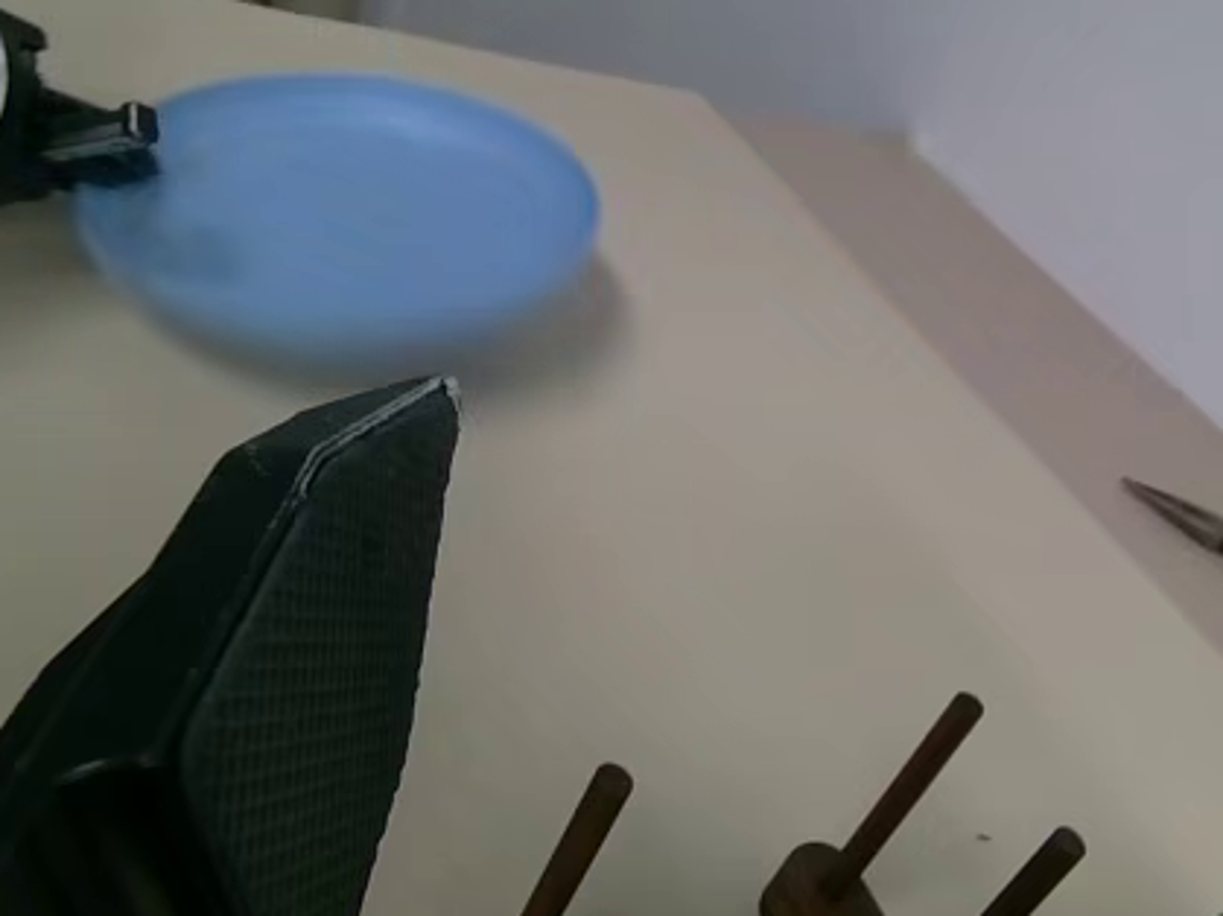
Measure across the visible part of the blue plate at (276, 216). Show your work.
True size ≈ 19.8 cm
Endpoints: (76, 201), (591, 240)
Apparent size = √((591 − 76)² + (240 − 201)²) = 516 px
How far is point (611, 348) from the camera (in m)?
0.507
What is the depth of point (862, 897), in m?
0.302
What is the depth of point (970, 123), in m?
0.833
